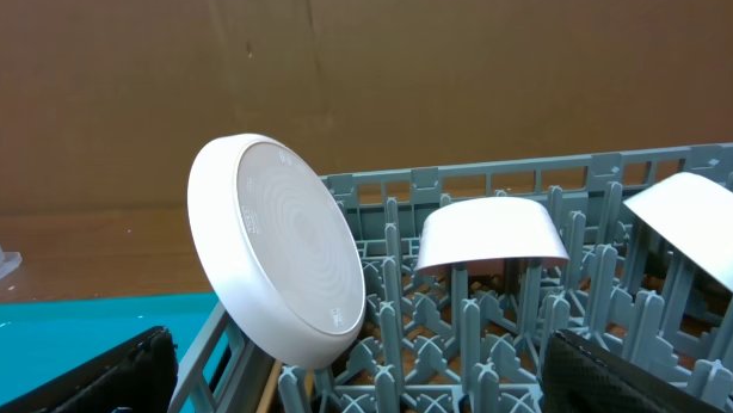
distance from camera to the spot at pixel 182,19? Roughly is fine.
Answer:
56 cm.
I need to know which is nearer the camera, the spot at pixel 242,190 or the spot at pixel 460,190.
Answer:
The spot at pixel 242,190.
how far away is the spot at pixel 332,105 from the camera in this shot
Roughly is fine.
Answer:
59 cm.
